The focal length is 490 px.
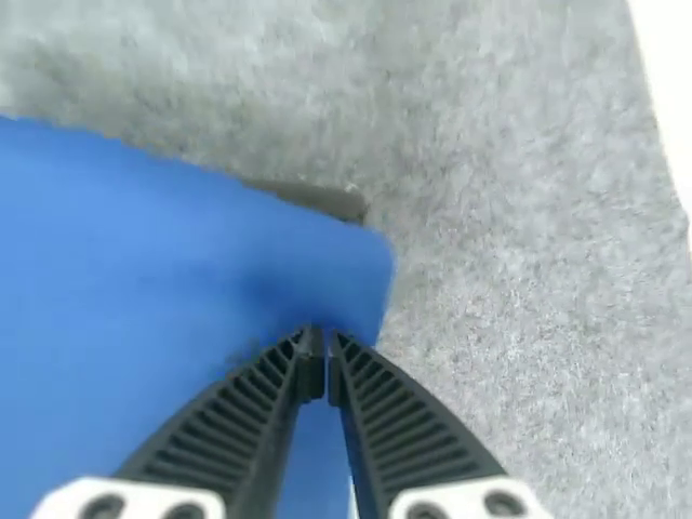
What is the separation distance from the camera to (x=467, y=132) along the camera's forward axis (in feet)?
0.800

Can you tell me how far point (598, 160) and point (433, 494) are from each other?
0.795 feet

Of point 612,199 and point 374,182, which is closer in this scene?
point 374,182

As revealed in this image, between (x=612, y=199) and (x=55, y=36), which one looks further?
(x=612, y=199)

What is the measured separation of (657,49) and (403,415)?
0.290 meters

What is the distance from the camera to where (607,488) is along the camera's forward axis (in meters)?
0.258

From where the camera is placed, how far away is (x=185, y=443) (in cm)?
8.7

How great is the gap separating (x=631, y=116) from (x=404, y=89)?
5.37 inches

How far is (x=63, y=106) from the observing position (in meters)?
0.193

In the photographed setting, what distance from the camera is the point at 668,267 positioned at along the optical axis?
276mm

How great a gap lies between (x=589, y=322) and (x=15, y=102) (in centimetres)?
28.1

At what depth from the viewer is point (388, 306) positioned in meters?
0.228

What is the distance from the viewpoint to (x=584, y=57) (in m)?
0.267

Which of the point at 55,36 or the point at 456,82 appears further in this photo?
the point at 456,82

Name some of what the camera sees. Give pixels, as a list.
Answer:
- blue shirt (142, 304)

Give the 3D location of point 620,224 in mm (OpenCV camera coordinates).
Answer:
(144, -20, 268)

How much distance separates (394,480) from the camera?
83 millimetres

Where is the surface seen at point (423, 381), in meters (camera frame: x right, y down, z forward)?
(0.032, 0.058, 0.233)
